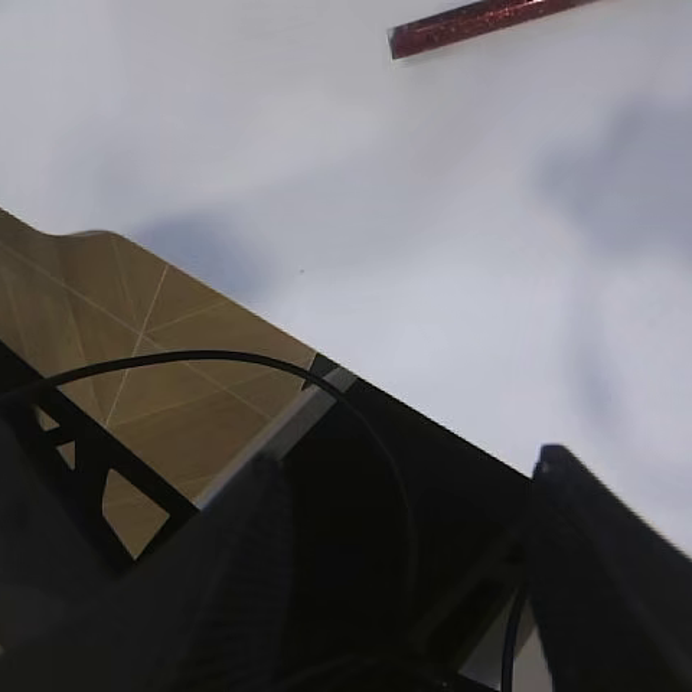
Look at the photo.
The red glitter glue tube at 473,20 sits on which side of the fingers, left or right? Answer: Relative to the end effector, the red glitter glue tube at 473,20 falls on the right.
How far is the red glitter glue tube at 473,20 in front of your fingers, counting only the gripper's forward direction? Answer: Depth-wise, along the approach, the red glitter glue tube at 473,20 lies in front of the fingers by 25.3cm.
